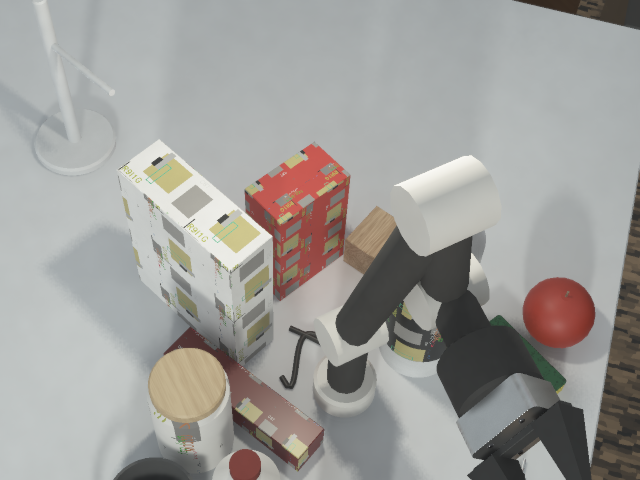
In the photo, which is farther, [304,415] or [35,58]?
[35,58]

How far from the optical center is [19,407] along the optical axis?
3.876ft

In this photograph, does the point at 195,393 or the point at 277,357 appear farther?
the point at 277,357

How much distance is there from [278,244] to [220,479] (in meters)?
0.274

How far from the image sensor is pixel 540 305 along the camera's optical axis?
1.199m

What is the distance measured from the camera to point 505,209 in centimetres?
135.0

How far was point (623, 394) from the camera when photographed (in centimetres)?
216.7

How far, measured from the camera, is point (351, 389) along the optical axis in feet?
3.802

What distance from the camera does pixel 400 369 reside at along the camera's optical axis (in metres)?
1.212

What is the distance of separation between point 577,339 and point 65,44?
0.803 meters

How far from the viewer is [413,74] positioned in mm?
1469

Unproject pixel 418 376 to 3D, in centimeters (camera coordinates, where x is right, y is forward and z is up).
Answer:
(11.3, 121.5, -15.7)

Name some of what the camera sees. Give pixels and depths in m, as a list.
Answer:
- box [301, 215]: 1.147 m

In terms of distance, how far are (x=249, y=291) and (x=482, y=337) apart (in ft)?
1.068

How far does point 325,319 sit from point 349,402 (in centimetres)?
13.9

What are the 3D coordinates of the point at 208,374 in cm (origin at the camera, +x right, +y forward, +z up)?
(-11.0, 104.8, -13.3)

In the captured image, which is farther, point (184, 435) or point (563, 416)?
point (184, 435)

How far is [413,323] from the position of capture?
111.6 cm
